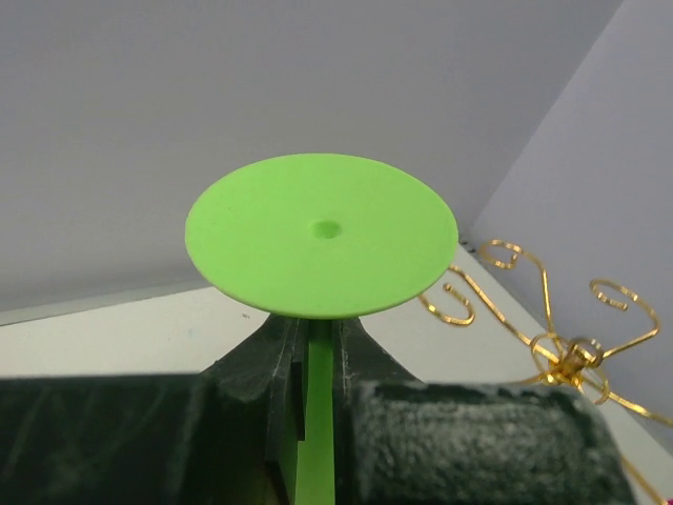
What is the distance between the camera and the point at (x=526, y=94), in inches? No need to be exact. I'd estimate 31 in.
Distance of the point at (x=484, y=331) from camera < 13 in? no
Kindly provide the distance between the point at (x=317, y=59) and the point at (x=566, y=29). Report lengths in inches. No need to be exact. My estimate is 19 in.
